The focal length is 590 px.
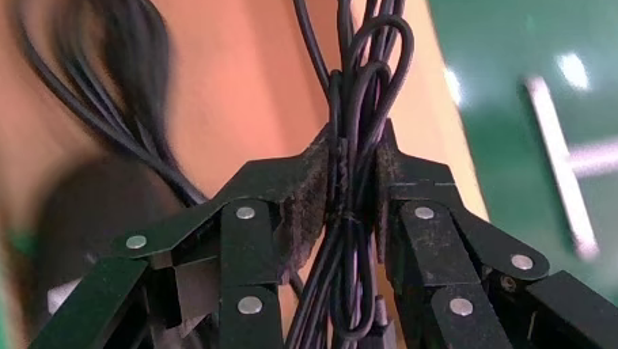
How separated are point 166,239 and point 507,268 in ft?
0.19

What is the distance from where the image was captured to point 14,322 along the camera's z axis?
0.25 meters

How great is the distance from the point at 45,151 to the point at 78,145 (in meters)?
0.01

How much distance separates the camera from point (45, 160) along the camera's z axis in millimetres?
265

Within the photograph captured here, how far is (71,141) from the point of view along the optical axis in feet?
0.89

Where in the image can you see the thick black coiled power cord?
[101, 79]

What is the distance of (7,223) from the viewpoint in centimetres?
25.5

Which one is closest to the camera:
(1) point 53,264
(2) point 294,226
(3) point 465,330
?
(3) point 465,330

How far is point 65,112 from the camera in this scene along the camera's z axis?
0.27m

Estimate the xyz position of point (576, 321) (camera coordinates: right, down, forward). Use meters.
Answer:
(0.039, 0.021, 0.087)

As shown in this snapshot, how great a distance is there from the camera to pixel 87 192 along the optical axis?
0.27 meters

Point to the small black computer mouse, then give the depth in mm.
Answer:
[90, 219], 263 mm

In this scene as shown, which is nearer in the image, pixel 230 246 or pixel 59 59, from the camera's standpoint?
pixel 230 246

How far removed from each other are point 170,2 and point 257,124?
0.263 ft

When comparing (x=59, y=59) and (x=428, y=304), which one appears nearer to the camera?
(x=428, y=304)

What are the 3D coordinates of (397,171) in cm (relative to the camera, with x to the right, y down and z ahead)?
(1.9, -0.1, 13.0)

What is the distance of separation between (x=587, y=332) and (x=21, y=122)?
249 mm

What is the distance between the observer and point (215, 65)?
0.32 metres

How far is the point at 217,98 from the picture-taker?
1.037ft
